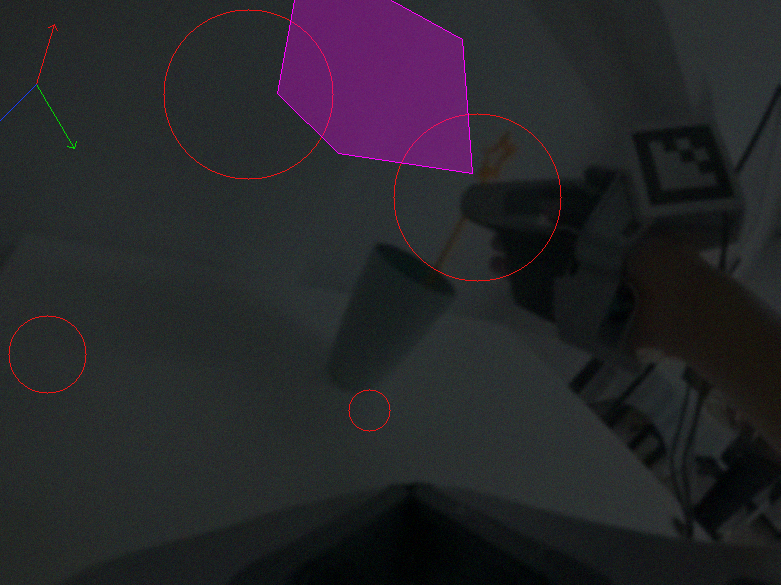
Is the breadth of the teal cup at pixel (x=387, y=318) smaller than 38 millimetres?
No.
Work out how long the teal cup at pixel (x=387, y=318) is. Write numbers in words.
One hundred thirty-six millimetres.
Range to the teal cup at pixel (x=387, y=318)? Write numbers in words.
Two hundred seventy-two millimetres.
